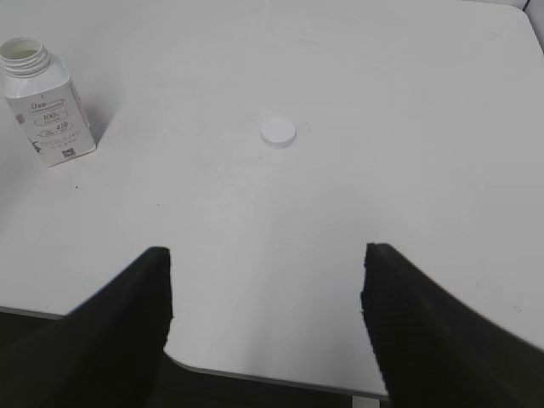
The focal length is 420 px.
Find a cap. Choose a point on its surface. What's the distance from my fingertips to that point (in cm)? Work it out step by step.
Where the fingertips would meet: at (270, 275), depth: about 12.1 cm
Cap: at (278, 133), depth: about 46.4 cm
Ahead = object depth - fingertip depth = 46.4 - 12.1 = 34.3 cm
Right of the fingertips: about 0.6 cm
Down from the fingertips: about -8.7 cm
Straight-line distance = sqrt(ahead^2 + right^2 + down^2) = sqrt(34.3^2 + 0.6^2 + (-8.7)^2) = 35.4 cm
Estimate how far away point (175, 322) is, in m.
0.344
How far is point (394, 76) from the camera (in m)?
0.547
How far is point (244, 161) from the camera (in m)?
0.453
